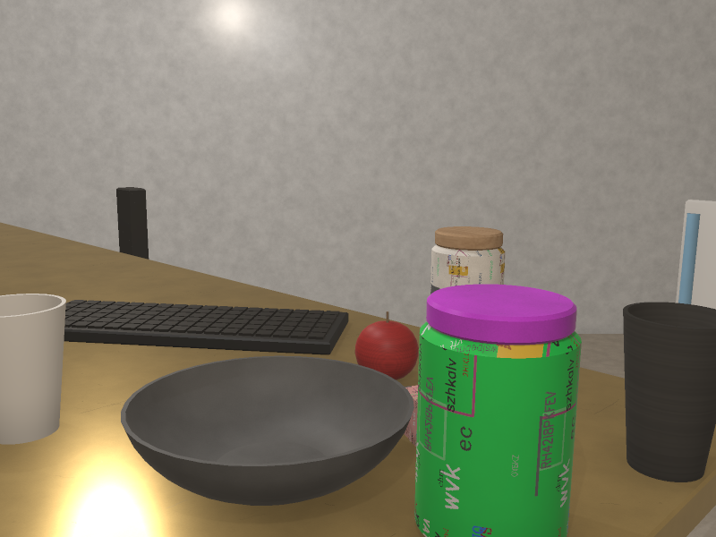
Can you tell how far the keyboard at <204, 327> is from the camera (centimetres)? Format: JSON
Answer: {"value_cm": 78.6}
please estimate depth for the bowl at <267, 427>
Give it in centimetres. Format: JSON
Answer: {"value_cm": 54.6}
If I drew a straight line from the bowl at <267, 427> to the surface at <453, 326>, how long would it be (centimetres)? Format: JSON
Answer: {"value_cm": 22.9}
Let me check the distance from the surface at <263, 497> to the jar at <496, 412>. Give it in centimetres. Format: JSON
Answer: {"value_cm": 14.3}
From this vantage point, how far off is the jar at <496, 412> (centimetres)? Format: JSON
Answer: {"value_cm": 36.5}
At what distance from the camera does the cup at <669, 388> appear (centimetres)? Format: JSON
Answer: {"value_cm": 46.7}
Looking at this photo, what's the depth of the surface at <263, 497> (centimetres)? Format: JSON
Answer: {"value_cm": 40.7}
